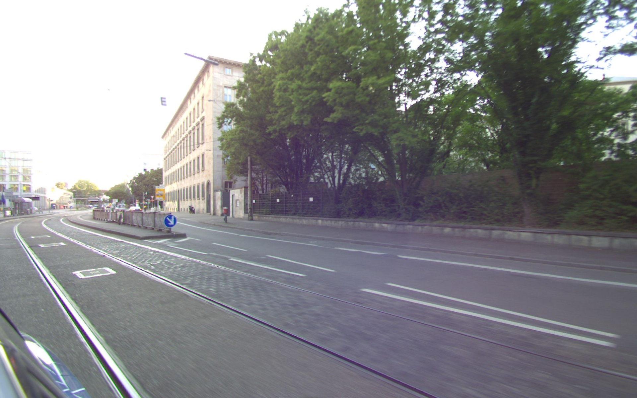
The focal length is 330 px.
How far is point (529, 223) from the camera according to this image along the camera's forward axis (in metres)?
12.8

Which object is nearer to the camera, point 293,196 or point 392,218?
point 392,218

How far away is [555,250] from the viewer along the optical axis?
1054cm

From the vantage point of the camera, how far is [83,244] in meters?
13.2

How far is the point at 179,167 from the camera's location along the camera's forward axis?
6636 centimetres

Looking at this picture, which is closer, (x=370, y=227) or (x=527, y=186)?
(x=527, y=186)

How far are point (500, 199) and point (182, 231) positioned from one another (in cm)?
1902

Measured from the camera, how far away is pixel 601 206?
36.2ft

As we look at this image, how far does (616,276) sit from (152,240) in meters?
15.4

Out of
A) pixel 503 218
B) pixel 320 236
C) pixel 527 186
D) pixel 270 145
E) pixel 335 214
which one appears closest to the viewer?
pixel 527 186

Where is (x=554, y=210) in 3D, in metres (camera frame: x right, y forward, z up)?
(9.91, 13.61, -0.48)

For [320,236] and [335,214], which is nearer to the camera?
[320,236]

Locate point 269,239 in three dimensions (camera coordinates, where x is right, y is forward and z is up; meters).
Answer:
(-2.23, 16.88, -2.07)

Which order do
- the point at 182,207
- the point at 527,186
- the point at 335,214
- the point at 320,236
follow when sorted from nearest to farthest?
the point at 527,186 < the point at 320,236 < the point at 335,214 < the point at 182,207

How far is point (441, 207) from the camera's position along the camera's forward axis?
1573 centimetres

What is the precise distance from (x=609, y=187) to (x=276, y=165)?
63.0 feet

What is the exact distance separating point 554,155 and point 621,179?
2.49 metres

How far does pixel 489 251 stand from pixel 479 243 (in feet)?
5.37

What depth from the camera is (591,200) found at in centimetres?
1186

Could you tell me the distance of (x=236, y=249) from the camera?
11.7 metres

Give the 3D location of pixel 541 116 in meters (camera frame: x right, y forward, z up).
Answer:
(7.40, 10.72, 2.57)

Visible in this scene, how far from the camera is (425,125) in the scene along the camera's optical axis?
58.3 feet

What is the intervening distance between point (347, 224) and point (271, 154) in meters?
7.98
